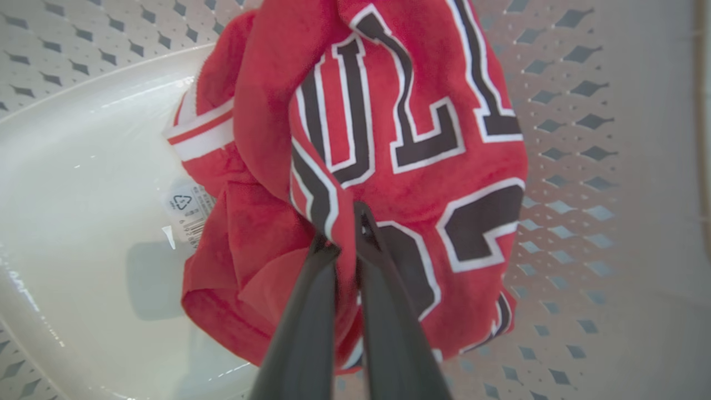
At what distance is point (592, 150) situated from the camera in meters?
0.101

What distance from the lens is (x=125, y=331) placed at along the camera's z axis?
0.505 ft

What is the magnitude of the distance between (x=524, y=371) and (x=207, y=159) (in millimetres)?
187

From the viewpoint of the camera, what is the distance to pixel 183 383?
166 mm

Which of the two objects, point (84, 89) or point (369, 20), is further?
point (84, 89)

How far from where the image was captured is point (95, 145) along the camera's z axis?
0.140 metres

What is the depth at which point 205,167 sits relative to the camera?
0.466 ft

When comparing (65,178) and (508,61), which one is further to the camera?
(65,178)

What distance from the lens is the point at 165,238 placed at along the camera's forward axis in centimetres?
15.7

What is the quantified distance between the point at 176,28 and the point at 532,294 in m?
0.209

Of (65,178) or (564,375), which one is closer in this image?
(564,375)

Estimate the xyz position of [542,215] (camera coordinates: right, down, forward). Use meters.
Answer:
(0.088, 0.011, 0.127)

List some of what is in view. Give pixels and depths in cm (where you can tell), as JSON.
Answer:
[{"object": "basket", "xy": [556, 167], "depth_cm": 11.5}, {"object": "jersey", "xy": [389, 111]}, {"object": "label", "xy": [186, 208], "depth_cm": 15.6}]

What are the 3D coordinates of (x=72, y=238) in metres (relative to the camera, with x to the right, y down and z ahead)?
(-0.159, 0.026, 0.144)

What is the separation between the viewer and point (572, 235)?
0.116 meters

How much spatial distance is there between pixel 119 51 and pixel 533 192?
19.8 centimetres

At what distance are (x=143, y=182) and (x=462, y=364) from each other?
202mm

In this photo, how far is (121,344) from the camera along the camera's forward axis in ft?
0.505
